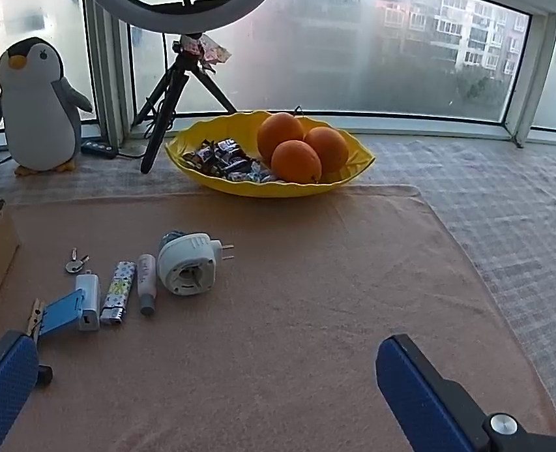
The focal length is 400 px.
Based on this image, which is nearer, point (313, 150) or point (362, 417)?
point (362, 417)

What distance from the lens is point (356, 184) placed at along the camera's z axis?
623 millimetres

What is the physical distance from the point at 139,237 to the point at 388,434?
360 mm

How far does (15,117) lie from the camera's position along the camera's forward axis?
1.642 ft

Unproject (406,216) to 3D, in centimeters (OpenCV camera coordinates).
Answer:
(19.0, -1.3, 57.5)

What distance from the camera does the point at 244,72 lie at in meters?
0.686

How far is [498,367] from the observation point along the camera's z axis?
0.383 m

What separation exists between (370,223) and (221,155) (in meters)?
0.234

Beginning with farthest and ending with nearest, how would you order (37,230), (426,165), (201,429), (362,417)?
(426,165), (37,230), (362,417), (201,429)

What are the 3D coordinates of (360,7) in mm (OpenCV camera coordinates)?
(166, -392, 651)

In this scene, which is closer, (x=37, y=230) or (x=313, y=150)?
(x=37, y=230)

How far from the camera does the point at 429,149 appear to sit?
76.5 cm

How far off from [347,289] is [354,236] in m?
0.097

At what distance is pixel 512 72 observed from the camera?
811 millimetres

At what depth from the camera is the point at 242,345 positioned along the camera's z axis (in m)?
0.380

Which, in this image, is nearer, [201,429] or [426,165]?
[201,429]

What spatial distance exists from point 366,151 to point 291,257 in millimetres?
230

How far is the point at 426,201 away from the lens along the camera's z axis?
61.7 centimetres

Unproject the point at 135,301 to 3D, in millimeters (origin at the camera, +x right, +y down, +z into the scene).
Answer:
(-148, 81, 402)

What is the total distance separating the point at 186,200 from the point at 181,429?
32.3cm

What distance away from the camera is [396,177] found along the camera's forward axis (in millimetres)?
660

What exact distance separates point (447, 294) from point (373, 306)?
0.345 feet

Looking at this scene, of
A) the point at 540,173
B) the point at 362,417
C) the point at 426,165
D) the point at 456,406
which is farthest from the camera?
the point at 540,173
